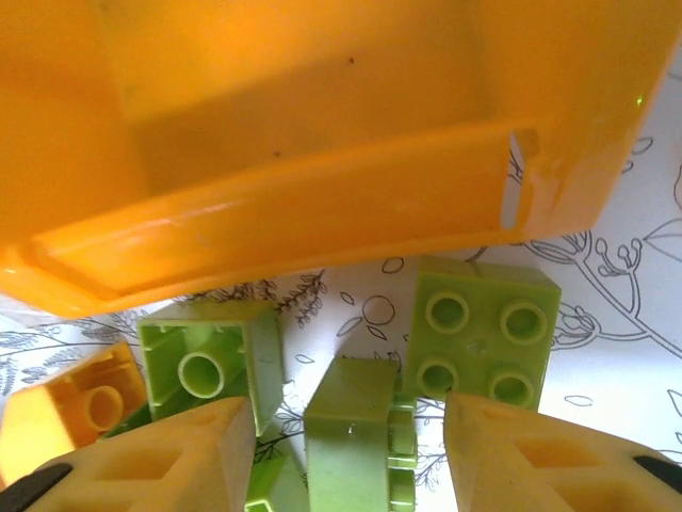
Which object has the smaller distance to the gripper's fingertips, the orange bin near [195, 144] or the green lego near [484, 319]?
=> The green lego.
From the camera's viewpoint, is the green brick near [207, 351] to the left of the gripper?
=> Yes.
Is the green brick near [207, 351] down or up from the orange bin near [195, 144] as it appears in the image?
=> Down.
